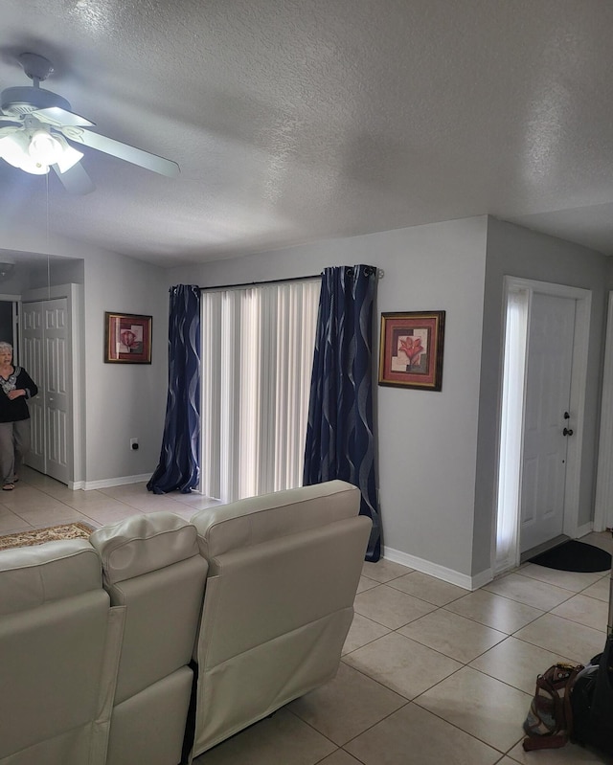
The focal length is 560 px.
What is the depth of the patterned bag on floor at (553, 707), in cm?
227.7
